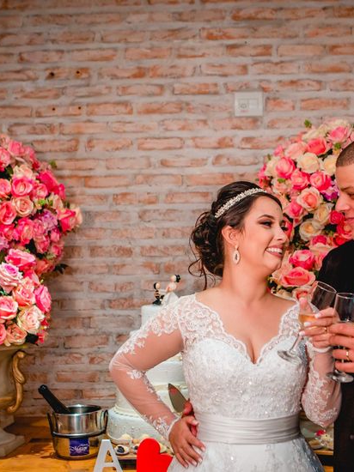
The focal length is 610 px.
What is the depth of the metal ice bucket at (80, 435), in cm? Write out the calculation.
Opposite edges: (46, 418), (107, 418)
Real size ≈ 28.3 cm
Apparent size = 107 − 46 = 61 px
Depth = focal length × real size / apparent size = 610 × 28.3 / 61 = 283.0 cm
